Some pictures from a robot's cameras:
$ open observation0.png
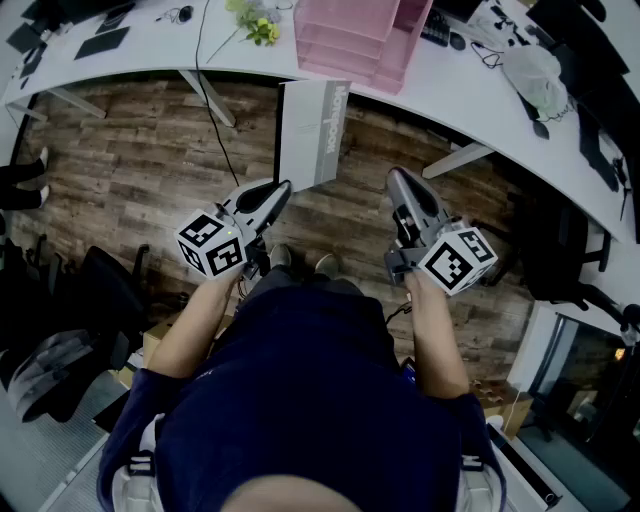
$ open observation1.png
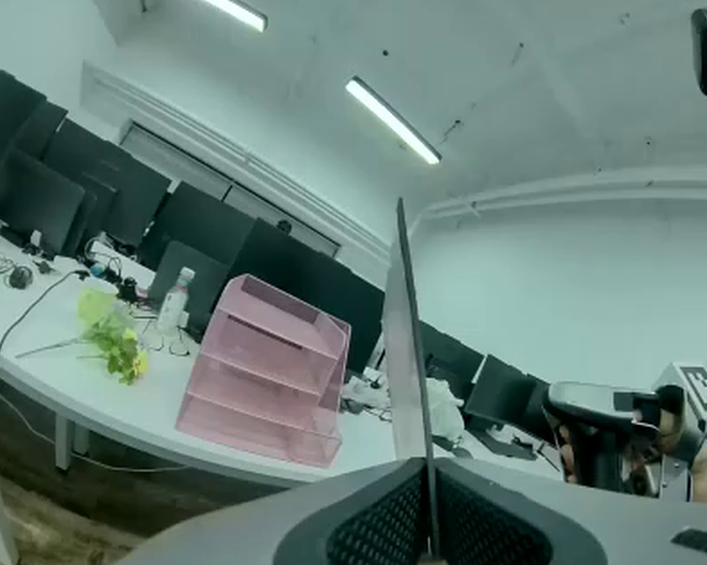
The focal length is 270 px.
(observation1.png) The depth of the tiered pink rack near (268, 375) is 0.47 meters.
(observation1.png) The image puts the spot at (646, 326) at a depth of 1.16 meters.
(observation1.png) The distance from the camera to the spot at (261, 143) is 3.30 meters.
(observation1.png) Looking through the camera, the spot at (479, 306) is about 2.60 meters away.
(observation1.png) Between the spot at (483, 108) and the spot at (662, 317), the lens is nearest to the spot at (662, 317).
